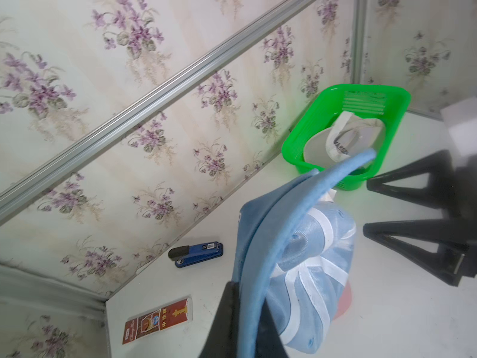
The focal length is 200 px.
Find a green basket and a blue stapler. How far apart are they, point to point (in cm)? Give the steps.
Green basket: at (291, 148), depth ≈ 64.3 cm
Blue stapler: at (198, 254), depth ≈ 56.9 cm
Difference across the image ≈ 40.2 cm
Depth difference = 64.3 - 56.9 = 7.4 cm
Straight-line distance = √(difference across the image² + depth difference²) = √(40.2² + 7.4²) = 40.9 cm
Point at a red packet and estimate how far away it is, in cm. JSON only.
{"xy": [158, 321], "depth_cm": 51.8}
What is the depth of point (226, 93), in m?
0.580
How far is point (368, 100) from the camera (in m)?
0.680
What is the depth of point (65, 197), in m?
0.474
